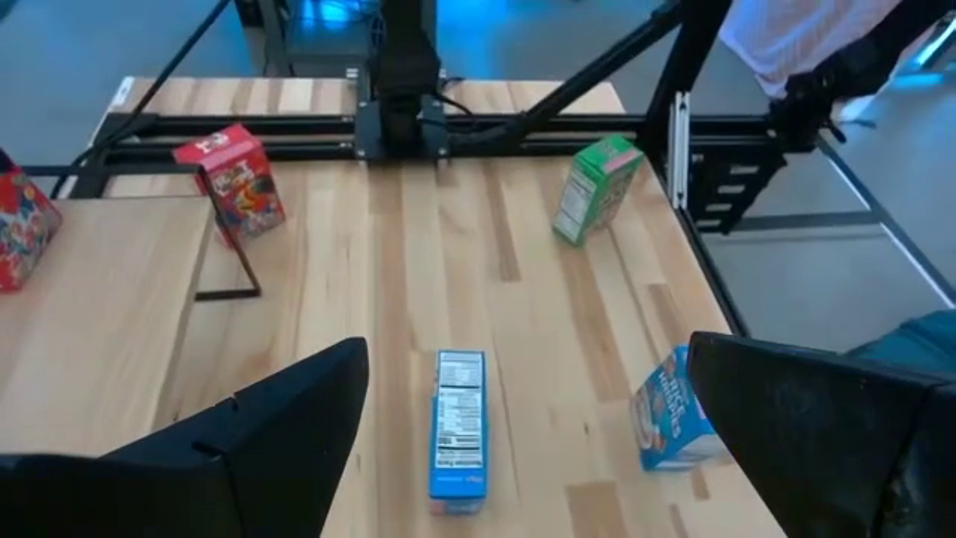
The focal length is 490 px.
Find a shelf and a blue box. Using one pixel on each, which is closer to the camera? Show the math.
Shelf: at (103, 299), depth ≈ 33.5 cm
Blue box: at (459, 426), depth ≈ 39.4 cm
Depths: 33.5 < 39.4
Answer: shelf
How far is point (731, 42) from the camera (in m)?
3.097
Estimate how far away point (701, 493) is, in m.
0.447
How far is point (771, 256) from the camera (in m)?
2.041
